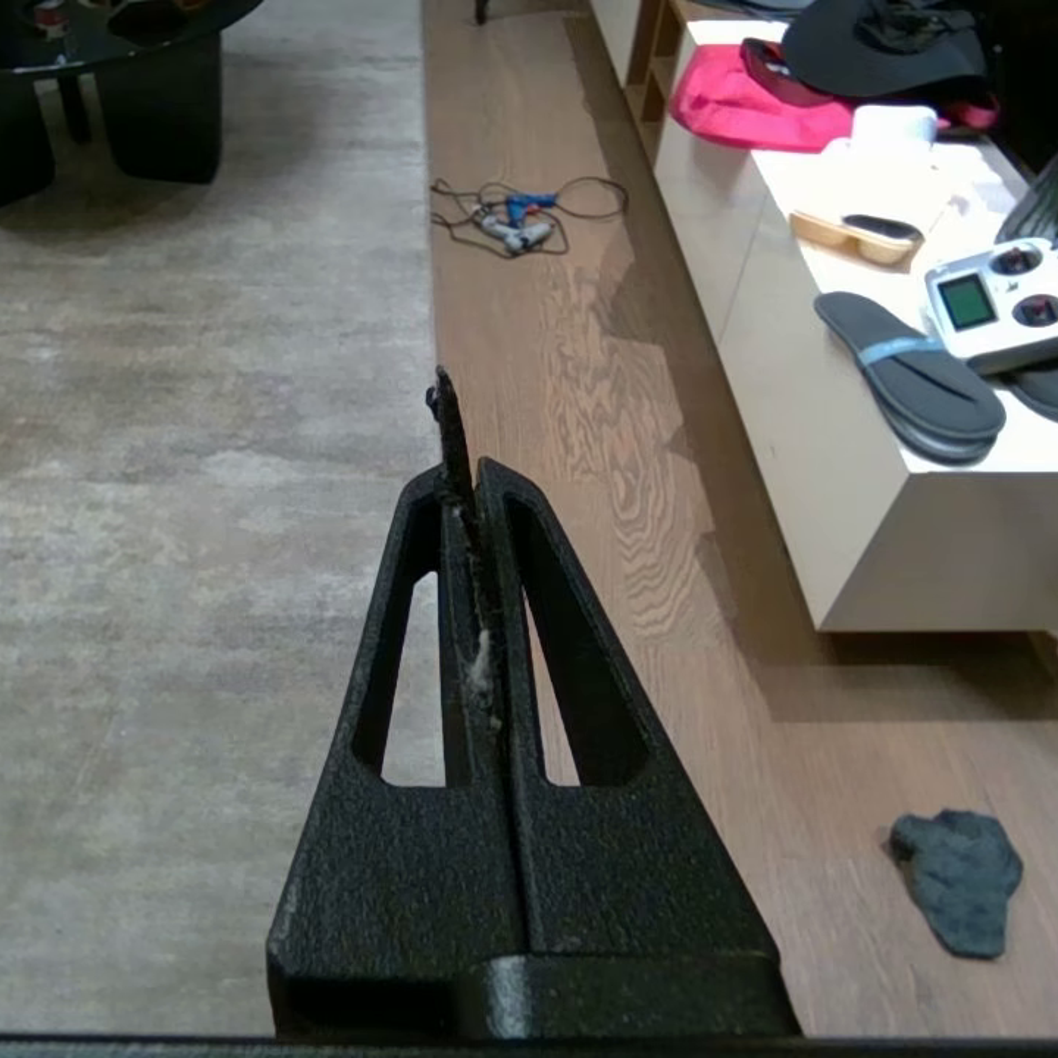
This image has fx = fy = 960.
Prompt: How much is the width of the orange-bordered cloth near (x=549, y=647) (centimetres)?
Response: I can't see the orange-bordered cloth here.

Prompt: At which pixel can you see any cloth, and how far away, in centimetres?
Response: (x=957, y=876), 108 cm

